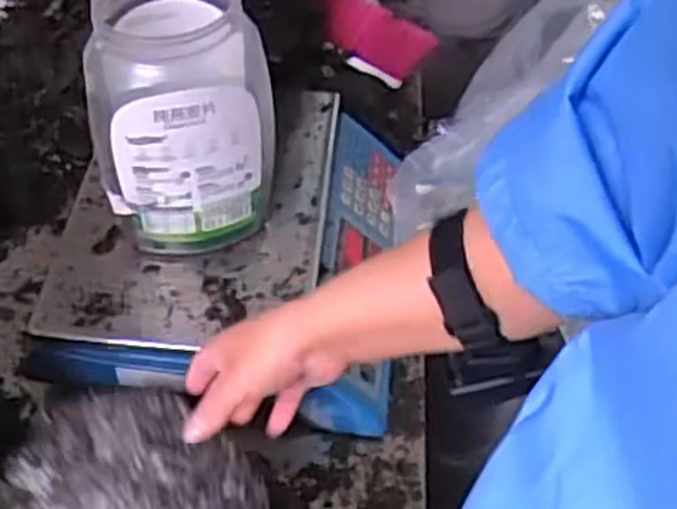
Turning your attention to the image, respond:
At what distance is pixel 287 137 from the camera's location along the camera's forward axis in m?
0.863

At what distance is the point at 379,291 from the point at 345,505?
0.281 metres

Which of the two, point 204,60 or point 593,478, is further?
point 204,60

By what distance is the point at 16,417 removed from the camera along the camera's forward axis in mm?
747

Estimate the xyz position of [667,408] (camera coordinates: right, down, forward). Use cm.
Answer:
(8.6, 4.1, 24.6)

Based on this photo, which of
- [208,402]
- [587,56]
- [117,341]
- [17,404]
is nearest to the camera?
[587,56]

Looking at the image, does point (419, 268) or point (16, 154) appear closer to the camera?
point (419, 268)

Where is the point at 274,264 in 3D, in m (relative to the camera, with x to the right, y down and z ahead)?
(-0.056, 0.009, 0.740)

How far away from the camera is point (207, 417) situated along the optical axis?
1.778ft

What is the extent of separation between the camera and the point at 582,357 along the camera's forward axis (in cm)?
32.2

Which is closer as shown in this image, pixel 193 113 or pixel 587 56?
pixel 587 56

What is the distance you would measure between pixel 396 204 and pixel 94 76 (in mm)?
326

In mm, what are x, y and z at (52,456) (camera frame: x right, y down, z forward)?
(-198, 140, 580)

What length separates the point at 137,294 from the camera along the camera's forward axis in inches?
28.27

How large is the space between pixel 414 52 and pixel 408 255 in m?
0.588

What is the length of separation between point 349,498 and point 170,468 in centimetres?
18.8

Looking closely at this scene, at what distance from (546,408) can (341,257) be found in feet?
1.617

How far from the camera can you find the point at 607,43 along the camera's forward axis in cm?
41.3

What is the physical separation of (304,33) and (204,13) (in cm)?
31.8

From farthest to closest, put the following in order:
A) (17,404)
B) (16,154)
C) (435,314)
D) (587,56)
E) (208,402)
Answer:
(16,154) > (17,404) > (208,402) > (435,314) > (587,56)

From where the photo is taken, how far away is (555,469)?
1.018 feet

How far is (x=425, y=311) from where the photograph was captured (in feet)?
1.596

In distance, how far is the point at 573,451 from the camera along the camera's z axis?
1.012ft
